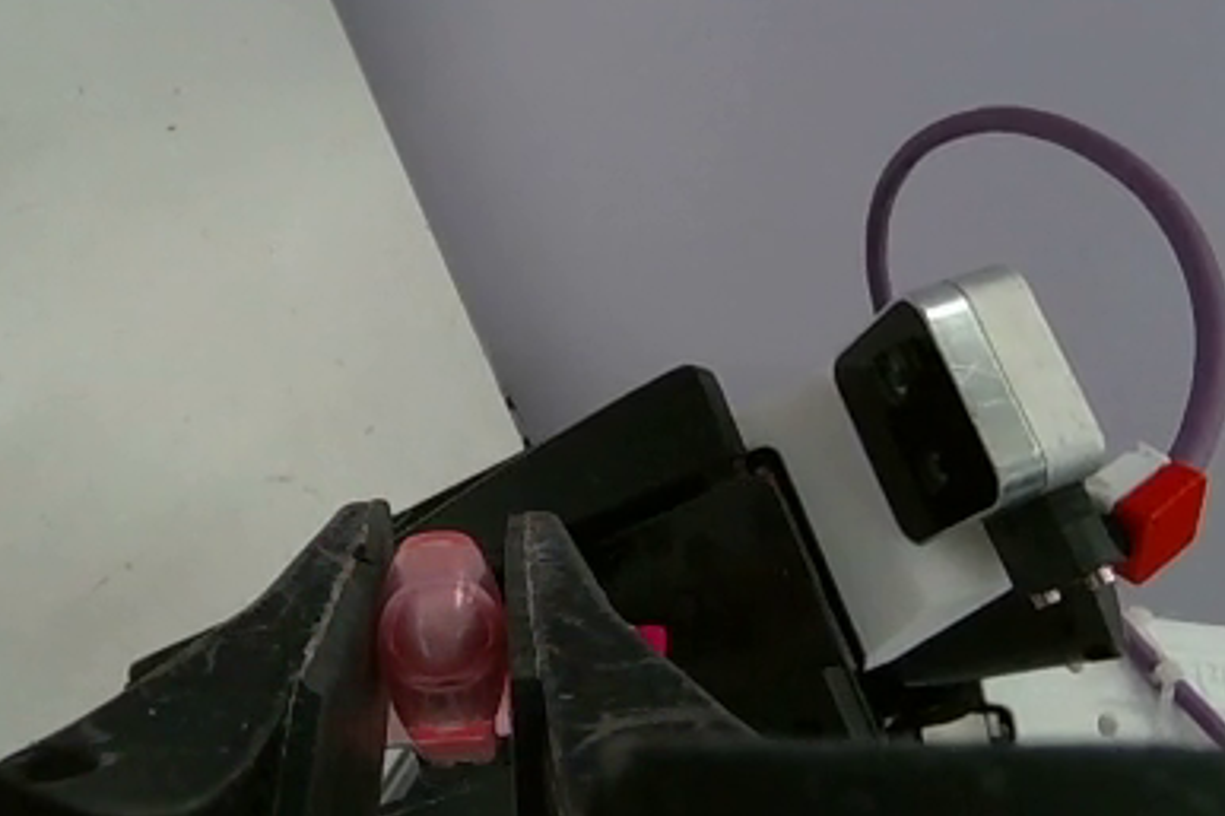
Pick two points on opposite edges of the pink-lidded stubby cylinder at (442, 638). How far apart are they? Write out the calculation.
Actual span ≈ 2.4 cm
Opposite edges: (442, 535), (442, 760)
Apparent span = 760 - 535 = 225 px
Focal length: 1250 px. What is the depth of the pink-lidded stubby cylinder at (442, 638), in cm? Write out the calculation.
Depth = focal length * actual span / apparent span = 1250 * 2.4 / 225 = 13.3 cm
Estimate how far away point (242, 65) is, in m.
0.615
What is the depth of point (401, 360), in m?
0.675
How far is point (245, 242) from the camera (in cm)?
58.0
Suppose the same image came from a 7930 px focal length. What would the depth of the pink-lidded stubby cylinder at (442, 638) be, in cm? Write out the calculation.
Depth = focal length * actual span / apparent span = 7930 * 2.4 / 225 = 84.6 cm
